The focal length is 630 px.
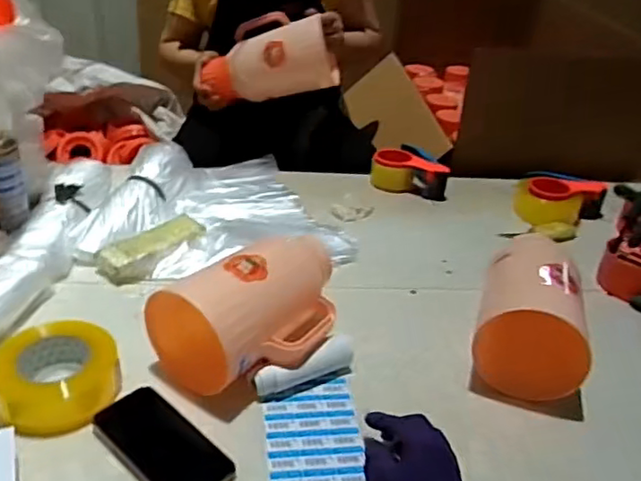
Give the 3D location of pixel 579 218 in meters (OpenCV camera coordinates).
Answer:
(0.470, -0.040, 1.136)

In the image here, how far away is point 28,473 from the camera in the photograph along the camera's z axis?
2.084ft

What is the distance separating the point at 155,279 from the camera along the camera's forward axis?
3.041 feet

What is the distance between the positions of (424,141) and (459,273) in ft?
1.739

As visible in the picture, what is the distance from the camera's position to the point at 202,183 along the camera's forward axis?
1187 millimetres

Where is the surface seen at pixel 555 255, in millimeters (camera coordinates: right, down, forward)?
(333, 21, 888)

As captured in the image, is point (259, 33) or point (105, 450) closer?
point (105, 450)

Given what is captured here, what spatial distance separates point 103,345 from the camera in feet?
2.416

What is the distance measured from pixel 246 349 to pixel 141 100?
5.094 feet

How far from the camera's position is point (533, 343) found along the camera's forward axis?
0.817 meters

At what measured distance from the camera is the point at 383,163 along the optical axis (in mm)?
1244

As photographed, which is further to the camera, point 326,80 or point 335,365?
point 326,80

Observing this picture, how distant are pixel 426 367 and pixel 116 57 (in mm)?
2309

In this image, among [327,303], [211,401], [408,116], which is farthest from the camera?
[408,116]

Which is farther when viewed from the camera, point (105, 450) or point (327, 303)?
point (327, 303)

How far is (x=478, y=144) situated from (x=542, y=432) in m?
0.710

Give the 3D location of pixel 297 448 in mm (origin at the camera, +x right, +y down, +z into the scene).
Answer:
(-26, 231, 697)

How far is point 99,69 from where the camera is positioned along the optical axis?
2.092 metres

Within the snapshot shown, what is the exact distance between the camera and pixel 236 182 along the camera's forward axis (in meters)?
1.196

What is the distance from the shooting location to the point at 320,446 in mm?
702

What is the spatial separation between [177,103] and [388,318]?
1390 millimetres

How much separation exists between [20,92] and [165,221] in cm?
28.9

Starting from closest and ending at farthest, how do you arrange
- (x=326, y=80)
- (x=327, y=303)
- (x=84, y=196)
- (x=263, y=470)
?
(x=263, y=470), (x=327, y=303), (x=84, y=196), (x=326, y=80)
